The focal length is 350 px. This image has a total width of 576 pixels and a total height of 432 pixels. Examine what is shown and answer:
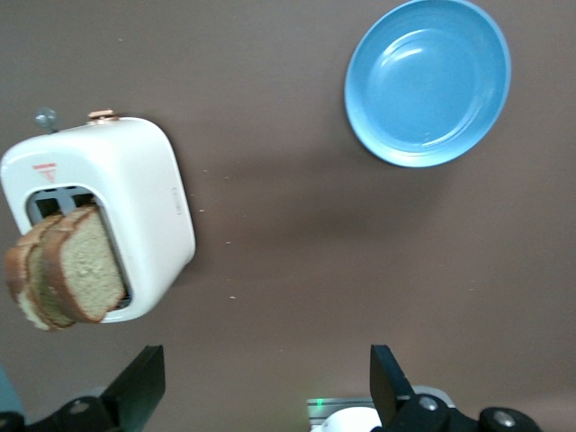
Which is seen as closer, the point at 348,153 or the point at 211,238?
the point at 348,153

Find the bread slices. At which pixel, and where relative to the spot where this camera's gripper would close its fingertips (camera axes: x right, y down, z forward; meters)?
(66, 269), offset (-0.197, -0.016, 0.155)

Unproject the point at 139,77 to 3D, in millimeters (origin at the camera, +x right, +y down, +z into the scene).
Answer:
(-204, -190, 465)

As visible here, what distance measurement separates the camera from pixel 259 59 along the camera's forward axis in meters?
0.450

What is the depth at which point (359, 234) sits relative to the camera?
533mm

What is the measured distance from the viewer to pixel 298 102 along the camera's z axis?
1.531 feet

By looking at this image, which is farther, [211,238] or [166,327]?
[166,327]

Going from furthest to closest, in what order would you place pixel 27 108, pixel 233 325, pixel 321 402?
pixel 321 402 > pixel 233 325 > pixel 27 108

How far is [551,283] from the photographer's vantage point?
54.6 centimetres

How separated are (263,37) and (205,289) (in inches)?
15.37

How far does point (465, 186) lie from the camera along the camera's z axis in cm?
49.7

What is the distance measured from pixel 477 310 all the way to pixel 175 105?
56.6cm

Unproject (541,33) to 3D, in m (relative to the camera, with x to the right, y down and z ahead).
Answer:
(0.306, -0.227, 0.424)

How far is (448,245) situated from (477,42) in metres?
0.278

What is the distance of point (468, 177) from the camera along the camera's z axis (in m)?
0.492

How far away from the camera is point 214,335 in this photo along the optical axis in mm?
616

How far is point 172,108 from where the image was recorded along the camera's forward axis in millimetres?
477

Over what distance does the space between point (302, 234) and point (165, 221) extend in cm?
20.3
